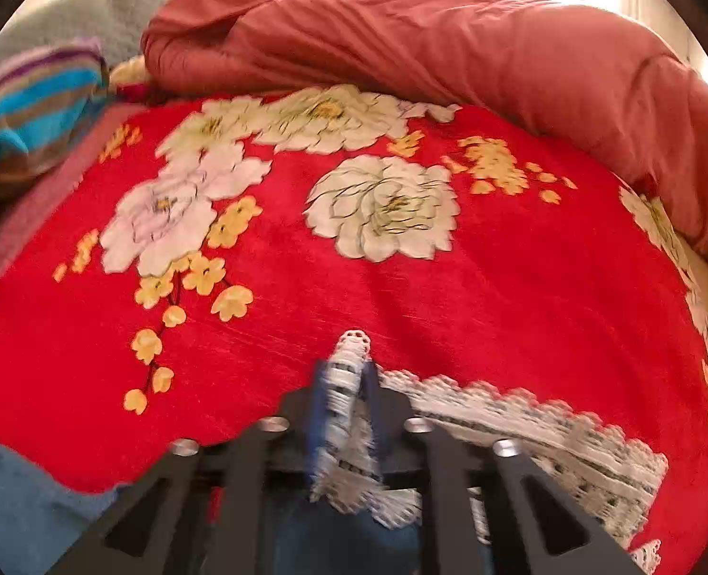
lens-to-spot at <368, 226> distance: 18 centimetres
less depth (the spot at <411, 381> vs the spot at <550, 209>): the spot at <411, 381>
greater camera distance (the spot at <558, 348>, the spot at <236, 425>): the spot at <558, 348>
